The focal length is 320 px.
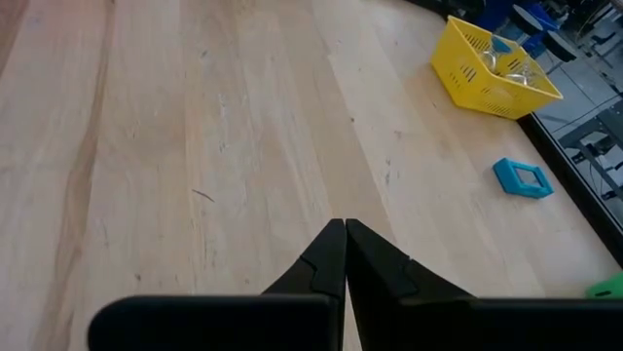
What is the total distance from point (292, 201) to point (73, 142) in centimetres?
12.7

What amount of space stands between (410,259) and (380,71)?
12.55 inches

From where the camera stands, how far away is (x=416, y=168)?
28.8 cm

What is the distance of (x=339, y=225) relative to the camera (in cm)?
9.9

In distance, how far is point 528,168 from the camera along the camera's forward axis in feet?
1.15

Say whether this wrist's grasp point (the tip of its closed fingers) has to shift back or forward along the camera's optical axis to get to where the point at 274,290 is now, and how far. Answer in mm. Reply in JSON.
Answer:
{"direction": "back", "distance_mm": 48}

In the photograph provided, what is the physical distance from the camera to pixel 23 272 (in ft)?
0.43

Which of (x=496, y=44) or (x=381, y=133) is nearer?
(x=381, y=133)

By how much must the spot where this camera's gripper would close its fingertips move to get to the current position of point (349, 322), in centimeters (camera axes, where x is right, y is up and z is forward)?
(1.0, -6.5, 7.2)

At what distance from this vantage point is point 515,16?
35.8 centimetres

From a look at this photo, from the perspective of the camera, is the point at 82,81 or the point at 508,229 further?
the point at 508,229

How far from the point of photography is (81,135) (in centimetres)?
17.3

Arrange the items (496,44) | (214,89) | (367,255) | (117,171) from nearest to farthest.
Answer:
(367,255), (117,171), (214,89), (496,44)

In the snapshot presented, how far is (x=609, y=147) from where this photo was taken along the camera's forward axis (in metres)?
2.17

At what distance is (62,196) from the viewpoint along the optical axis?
0.15m

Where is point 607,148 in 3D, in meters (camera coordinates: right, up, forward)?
(2.042, 0.190, 2.183)

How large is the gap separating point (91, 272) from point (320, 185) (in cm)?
14.1

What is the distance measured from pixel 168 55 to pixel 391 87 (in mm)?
226

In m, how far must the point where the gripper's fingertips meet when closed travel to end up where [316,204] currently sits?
0.11

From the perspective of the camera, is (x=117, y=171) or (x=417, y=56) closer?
(x=117, y=171)

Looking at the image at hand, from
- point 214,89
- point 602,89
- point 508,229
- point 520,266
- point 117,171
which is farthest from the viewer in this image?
point 602,89

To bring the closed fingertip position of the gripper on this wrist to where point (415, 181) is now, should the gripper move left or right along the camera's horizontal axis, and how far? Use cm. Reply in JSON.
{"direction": "right", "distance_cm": 7.8}

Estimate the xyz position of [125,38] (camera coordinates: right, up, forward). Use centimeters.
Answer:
(-13.5, 9.8, 22.4)

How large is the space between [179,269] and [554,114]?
11.685 feet

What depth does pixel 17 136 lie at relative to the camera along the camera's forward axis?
6.25 inches

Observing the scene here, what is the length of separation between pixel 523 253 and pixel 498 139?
0.525 ft

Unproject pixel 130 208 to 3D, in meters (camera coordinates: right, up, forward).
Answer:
(-0.095, -0.017, 0.164)
